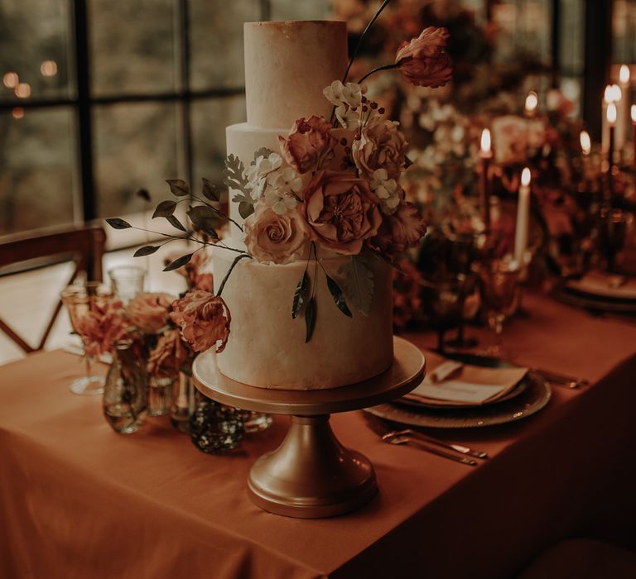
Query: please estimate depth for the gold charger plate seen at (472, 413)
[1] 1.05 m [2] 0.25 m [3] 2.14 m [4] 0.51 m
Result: [3] 2.14 m
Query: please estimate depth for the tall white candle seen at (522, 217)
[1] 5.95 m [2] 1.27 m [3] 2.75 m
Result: [3] 2.75 m
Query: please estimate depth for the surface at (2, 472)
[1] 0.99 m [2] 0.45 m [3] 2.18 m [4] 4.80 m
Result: [3] 2.18 m
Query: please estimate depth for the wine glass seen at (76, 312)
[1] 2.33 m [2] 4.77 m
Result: [1] 2.33 m
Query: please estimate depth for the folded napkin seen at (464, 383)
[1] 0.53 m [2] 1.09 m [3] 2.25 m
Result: [3] 2.25 m
